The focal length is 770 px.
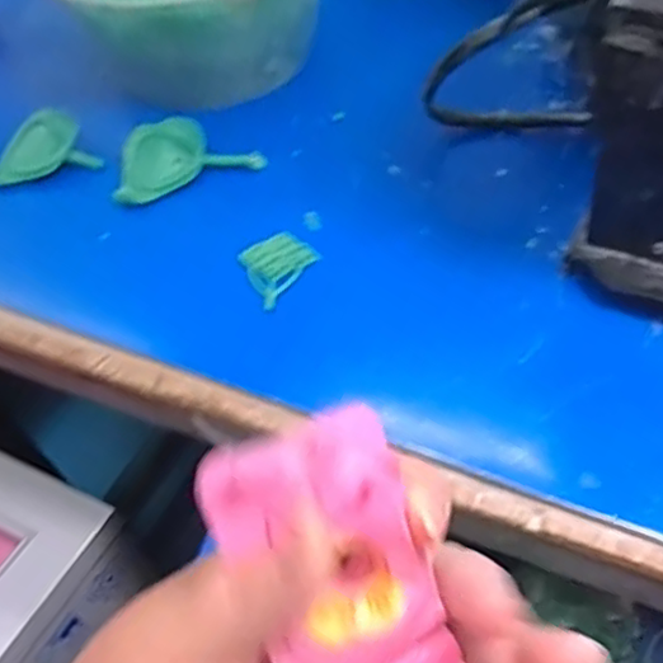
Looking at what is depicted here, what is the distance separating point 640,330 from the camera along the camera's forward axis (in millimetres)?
312

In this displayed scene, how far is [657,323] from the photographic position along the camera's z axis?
1.026 feet

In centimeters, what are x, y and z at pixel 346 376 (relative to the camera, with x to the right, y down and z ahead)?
(0.7, 1.9, 32.2)

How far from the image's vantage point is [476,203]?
37.5 centimetres

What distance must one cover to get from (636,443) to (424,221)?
0.151m

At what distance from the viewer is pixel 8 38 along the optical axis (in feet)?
1.724

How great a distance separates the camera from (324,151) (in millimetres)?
416

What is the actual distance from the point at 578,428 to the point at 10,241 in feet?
0.968

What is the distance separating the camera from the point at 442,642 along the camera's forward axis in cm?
20.1

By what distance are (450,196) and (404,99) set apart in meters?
0.074

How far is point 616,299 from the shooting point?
1.056ft

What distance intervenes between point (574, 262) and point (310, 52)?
8.66 inches

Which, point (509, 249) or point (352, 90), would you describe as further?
point (352, 90)

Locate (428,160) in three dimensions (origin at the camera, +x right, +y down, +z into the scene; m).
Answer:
(0.051, -0.088, 0.400)

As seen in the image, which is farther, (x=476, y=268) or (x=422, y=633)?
(x=476, y=268)

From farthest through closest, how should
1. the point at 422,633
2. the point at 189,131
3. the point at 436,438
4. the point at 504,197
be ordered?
the point at 189,131
the point at 504,197
the point at 436,438
the point at 422,633

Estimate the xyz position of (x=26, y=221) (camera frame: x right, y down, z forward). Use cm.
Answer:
(-15.5, -5.6, 41.7)

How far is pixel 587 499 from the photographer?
27.1cm

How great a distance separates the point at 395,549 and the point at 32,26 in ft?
1.519

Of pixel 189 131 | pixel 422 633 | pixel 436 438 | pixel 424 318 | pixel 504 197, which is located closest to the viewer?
pixel 422 633

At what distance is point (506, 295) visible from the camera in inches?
13.12

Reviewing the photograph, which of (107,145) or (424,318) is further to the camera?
(107,145)

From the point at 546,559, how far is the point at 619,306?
11.1cm
